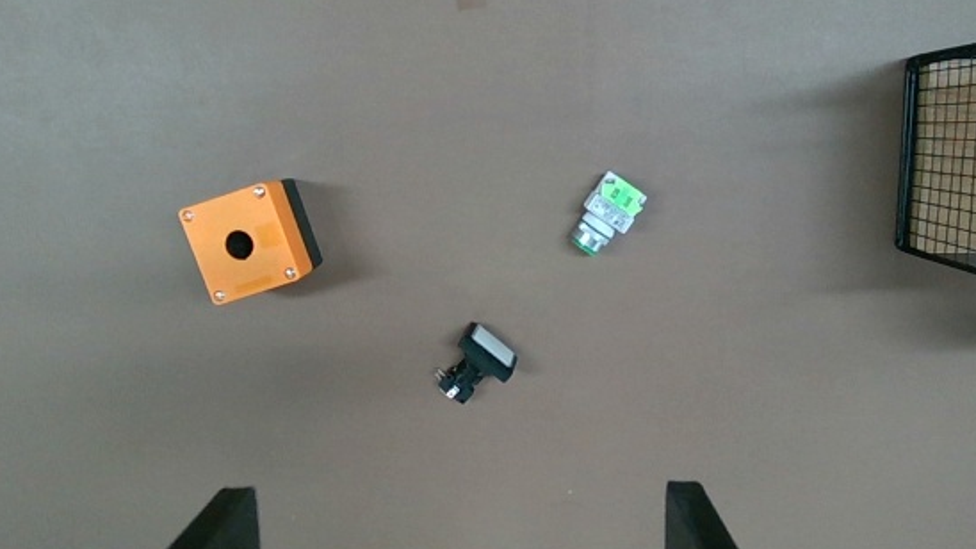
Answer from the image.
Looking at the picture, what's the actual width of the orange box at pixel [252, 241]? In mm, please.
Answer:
approximately 85 millimetres
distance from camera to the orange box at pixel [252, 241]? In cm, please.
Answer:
approximately 51.7 centimetres
